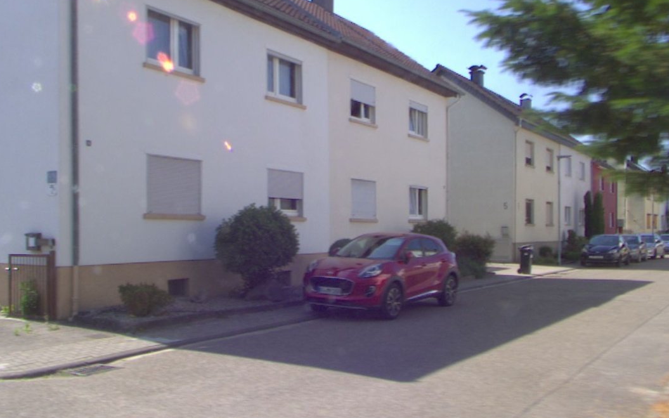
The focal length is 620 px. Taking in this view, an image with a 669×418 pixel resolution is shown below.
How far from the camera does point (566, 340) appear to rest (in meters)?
9.54

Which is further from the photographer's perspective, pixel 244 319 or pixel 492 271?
pixel 492 271

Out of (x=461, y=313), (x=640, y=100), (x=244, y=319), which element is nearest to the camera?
(x=640, y=100)

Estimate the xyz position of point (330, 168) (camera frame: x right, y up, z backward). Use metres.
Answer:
(-0.15, 1.06, -17.19)

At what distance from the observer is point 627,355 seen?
847cm

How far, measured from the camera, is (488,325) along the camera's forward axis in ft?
36.3

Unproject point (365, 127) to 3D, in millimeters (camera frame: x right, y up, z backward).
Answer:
(894, 2344, -18789)

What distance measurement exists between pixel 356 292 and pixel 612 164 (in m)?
7.07

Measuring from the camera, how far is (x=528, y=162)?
33131 mm

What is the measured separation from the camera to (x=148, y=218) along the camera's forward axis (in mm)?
11791

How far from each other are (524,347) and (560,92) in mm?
5345

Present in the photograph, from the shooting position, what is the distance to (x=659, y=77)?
11.8ft

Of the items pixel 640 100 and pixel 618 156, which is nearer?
pixel 640 100

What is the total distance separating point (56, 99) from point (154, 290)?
3571mm

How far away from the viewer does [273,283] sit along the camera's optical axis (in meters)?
12.8

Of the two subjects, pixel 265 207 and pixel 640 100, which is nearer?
pixel 640 100

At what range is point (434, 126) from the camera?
22946 millimetres

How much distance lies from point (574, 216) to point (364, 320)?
31.9 metres

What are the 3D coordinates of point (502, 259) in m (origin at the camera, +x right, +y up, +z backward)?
(7.98, -2.36, -30.44)

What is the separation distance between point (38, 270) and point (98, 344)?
2.94 metres

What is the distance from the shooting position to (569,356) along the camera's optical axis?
8285 mm

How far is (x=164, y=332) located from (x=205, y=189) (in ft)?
14.1

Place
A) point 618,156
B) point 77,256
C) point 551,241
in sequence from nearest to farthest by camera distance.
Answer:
1. point 618,156
2. point 77,256
3. point 551,241
